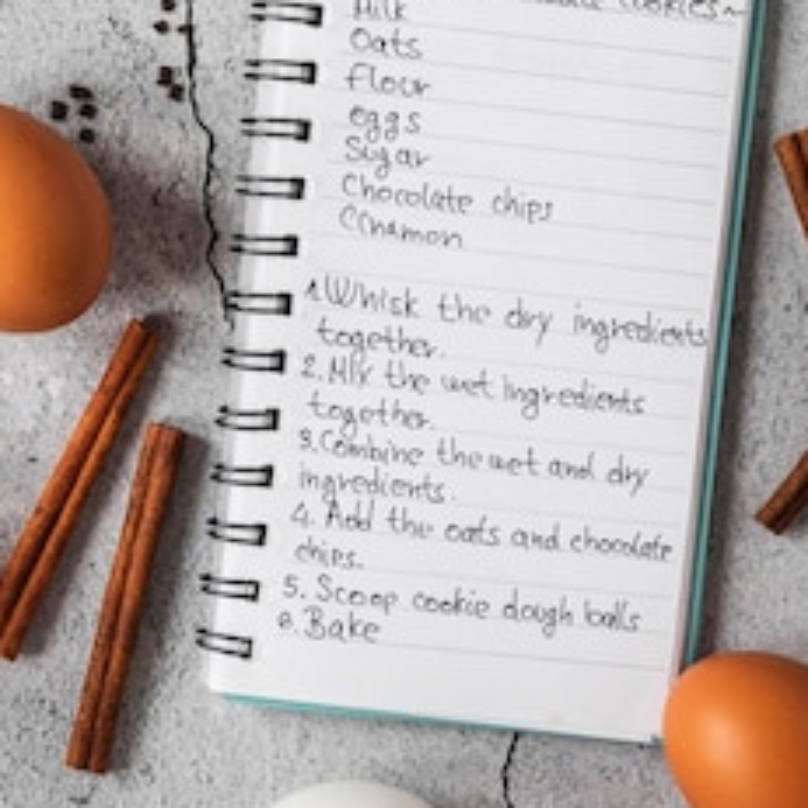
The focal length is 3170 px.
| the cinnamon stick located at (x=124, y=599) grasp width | 0.9 cm |
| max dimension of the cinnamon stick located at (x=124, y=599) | 7.8 cm |
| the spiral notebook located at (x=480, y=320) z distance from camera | 70.9 cm |
